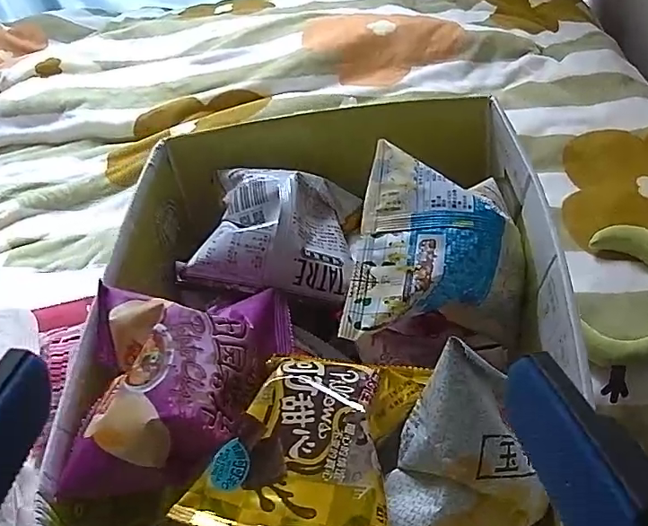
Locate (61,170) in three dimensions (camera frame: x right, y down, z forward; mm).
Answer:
(-462, -157, 882)

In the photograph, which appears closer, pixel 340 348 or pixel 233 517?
pixel 233 517

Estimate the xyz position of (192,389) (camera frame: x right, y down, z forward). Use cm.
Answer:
(-5.7, 5.7, 23.4)

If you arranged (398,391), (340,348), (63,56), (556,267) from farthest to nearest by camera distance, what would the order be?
(63,56) > (340,348) > (556,267) > (398,391)

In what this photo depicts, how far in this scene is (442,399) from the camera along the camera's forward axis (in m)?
0.207

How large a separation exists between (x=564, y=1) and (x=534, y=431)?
118.1 cm

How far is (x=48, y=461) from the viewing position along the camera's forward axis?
0.765ft

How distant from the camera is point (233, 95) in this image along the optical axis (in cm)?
90.8

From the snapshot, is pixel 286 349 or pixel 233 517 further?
pixel 286 349

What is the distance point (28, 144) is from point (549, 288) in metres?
1.011

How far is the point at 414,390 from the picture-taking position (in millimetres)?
224

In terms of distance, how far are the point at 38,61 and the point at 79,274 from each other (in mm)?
844

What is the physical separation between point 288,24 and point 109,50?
0.403m

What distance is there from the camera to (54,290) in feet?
1.606

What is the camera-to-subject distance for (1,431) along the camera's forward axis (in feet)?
0.277

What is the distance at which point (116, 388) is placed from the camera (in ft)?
0.778

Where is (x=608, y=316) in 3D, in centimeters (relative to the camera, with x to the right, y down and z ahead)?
(32.6, 6.8, 56.7)

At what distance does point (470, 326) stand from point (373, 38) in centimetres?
76.1

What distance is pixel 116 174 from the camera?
2.766 ft

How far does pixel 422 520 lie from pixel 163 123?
0.842m

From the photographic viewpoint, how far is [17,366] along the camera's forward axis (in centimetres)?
9.5

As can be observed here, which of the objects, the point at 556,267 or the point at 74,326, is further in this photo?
the point at 74,326

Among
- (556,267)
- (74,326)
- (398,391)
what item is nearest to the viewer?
(398,391)
